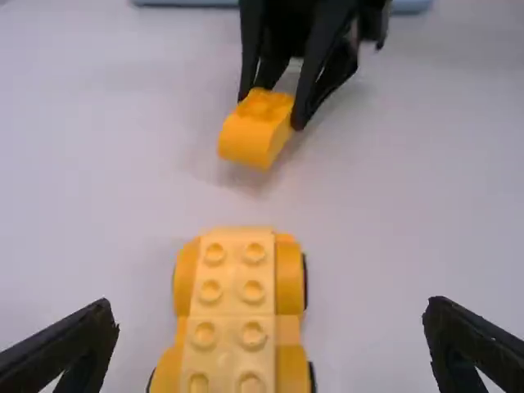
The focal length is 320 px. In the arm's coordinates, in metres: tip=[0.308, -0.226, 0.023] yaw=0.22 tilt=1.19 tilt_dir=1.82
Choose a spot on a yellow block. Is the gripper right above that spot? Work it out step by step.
Yellow block: pixel (257, 130)
Going straight down, the gripper lands at: (276, 341)
Gap right in the picture ≈ -0.007 m
Gap up in the picture ≈ 0.109 m
Picture right, in the arm's axes = (cos(yaw), sin(yaw)) = (cos(0.22), sin(0.22)) = (0.976, 0.218)
Picture up, in the arm's axes = (-sin(yaw), cos(yaw)) = (-0.218, 0.976)
Move = gap right × picture right + gap up × picture up = -0.007 × (0.976, 0.218) + 0.109 × (-0.218, 0.976) = (-0.031, 0.105) m
New position = tip + move = (0.308, -0.226) + (-0.031, 0.105) = (0.277, -0.121) m
Distance to move = √((-0.031)² + 0.105²) = 0.109 m
Lined up (within 0.02 m)? 0.109 ≥ 0.02, so no
